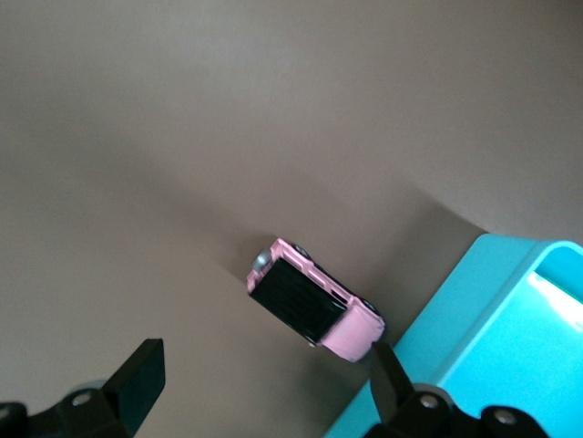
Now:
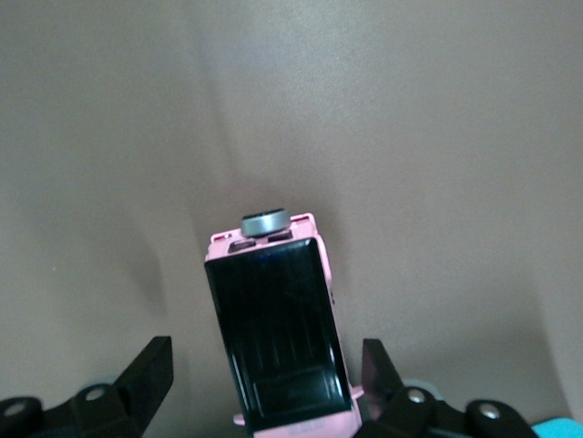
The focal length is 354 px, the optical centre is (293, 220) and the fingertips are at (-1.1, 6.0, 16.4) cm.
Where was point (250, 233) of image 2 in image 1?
[258, 269]
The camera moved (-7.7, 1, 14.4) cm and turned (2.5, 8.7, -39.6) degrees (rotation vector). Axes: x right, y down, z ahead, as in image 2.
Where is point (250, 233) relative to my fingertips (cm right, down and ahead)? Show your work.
Match in image 1: (258, 269)
Lens distortion: small
With the camera's turn undone = (258, 269) rotated by (-2.5, -8.7, 39.6) degrees = (177, 232)
Parallax in x = 177 - 250 = -73 px
Pixels from centre = 177 - 293 = -116 px
Depth = (focal length * move right - pixels from centre * move ahead) / parallax = (354 * (-7.7) - (-116) * 14.4) / (-73) = (-2725.8 - (-1670.4)) / (-73) = -1055.4 / (-73) = 14.5 cm
Right of the camera = (x - centre x) * depth / focal length = (250 - 293) * 14.5 / 354 = -1.8 cm
Down from the camera = (y - centre y) * depth / focal length = (233 - 220) * 14.5 / 354 = 0.5 cm
Offset = (right, down, depth) - fingertips = (-1.8, 0.5, 14.5) - (-1.1, 6.0, 16.4) = (-0.7, -5.5, -1.9) cm
Between the fingers? no
